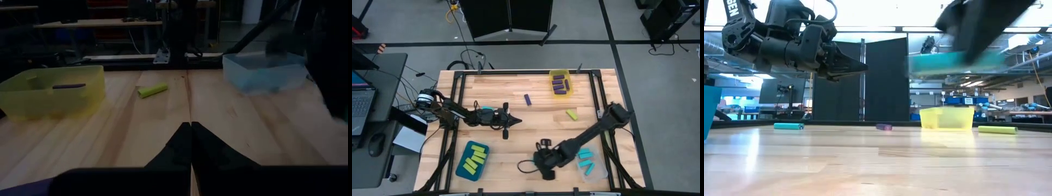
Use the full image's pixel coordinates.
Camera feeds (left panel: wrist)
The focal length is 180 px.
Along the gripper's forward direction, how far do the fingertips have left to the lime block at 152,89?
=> about 0.308 m
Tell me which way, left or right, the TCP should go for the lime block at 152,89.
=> left
